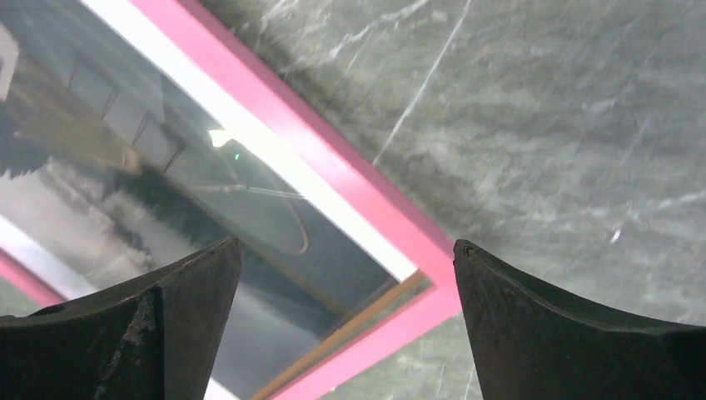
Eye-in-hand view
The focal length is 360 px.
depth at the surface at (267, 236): 0.286 m
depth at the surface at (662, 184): 0.212 m
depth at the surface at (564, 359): 0.068 m
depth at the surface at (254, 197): 0.276 m
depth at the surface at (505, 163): 0.227 m
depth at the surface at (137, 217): 0.308 m
